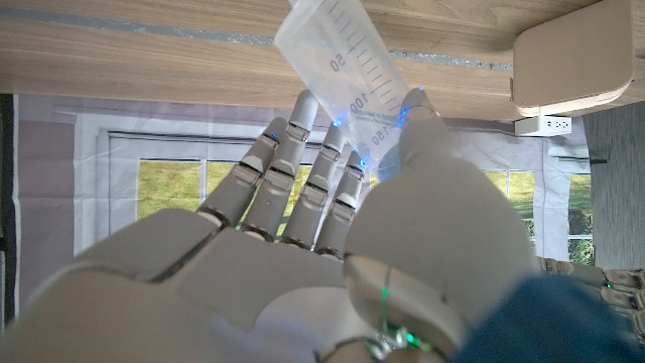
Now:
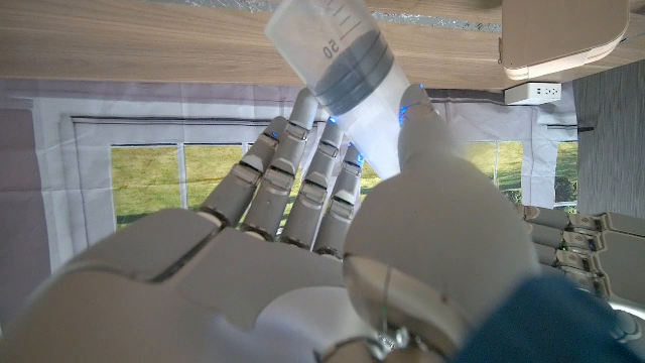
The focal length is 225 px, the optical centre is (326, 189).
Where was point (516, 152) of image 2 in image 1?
[527, 182]
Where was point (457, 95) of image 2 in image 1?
[467, 124]
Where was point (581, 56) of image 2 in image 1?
[590, 100]
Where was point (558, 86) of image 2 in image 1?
[569, 120]
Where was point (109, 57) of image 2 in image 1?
[150, 81]
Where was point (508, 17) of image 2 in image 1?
[519, 59]
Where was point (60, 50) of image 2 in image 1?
[110, 75]
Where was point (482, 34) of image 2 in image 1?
[493, 72]
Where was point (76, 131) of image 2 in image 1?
[110, 145]
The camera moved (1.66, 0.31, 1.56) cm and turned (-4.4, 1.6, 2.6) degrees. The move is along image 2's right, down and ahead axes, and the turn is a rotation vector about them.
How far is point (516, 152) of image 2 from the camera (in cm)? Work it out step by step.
Same point in image 1: (527, 182)
Lens distortion: small
Without the rotation = (527, 182) rotated by (4.4, -1.6, -2.6) degrees = (516, 156)
Disparity in y = 156 - 152 = 4 px, too small to triangulate
Depth ≈ 70.6 cm
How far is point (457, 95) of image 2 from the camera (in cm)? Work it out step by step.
Same point in image 1: (467, 124)
Lens distortion: small, but non-square pixels can throw off triangulation
Depth ≈ 65.9 cm
